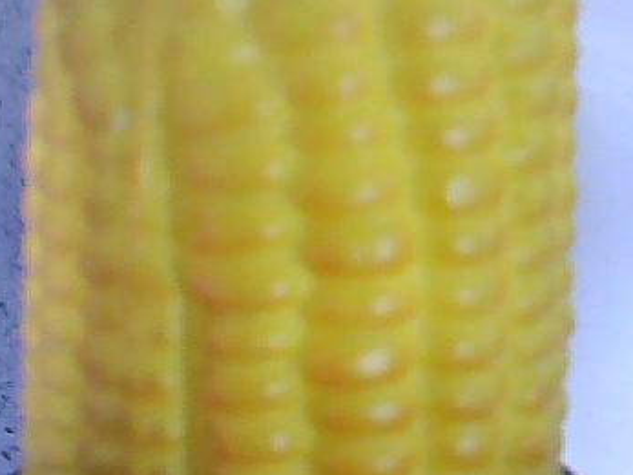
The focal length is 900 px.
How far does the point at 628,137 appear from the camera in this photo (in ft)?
0.698

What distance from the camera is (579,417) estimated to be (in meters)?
0.207

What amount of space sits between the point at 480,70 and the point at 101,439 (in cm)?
4.3

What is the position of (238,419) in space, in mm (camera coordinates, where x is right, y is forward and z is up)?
(-6, 71, -14)

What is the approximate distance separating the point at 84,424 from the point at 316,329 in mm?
22

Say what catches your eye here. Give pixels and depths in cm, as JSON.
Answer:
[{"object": "cob", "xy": [300, 278], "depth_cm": 7.0}]

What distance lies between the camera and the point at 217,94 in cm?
6.8

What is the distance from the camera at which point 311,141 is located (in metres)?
0.069

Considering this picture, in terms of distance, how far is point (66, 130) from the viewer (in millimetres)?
72

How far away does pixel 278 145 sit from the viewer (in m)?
0.068

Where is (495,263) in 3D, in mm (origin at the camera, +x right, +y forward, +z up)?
(15, 74, -2)

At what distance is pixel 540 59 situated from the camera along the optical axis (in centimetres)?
7.6

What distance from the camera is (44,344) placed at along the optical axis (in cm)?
7.7

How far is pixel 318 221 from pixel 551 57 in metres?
0.025

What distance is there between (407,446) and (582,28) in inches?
6.43
